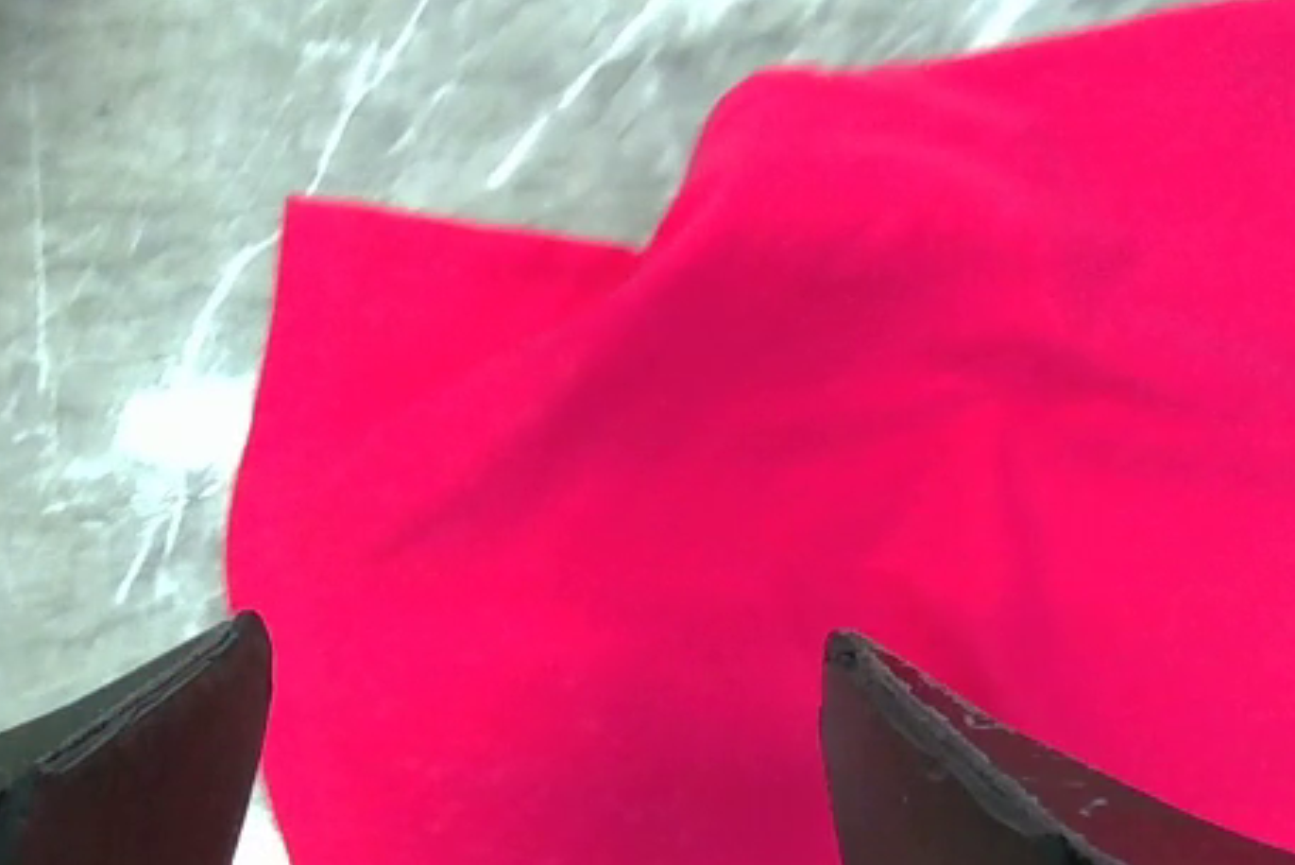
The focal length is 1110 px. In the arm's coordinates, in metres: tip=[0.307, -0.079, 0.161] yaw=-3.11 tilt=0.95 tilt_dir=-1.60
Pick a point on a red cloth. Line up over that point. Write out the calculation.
Red cloth: at (1058, 364)
Going straight down, the gripper lands at: (521, 622)
Offset right in the image ≈ 0.145 m
Offset up in the image ≈ 0.071 m
Image right, in the arm's axes = (cos(yaw), sin(yaw)) = (cos(-3.11), sin(-3.11)) = (-1.000, -0.032)
Image up, in the arm's axes = (-sin(yaw), cos(yaw)) = (0.032, -1.000)
Move = offset right * image right + offset up * image up = 0.145 * (-1.000, -0.032) + 0.071 * (0.032, -1.000) = (-0.143, -0.076) m
Target = tip + move = (0.307, -0.079) + (-0.143, -0.076) = (0.164, -0.155) m
Length of the move = sqrt((-0.143)^2 + (-0.076)^2) = 0.162 m
Lined up already (within 0.02 m)? 0.162 >= 0.02, so no
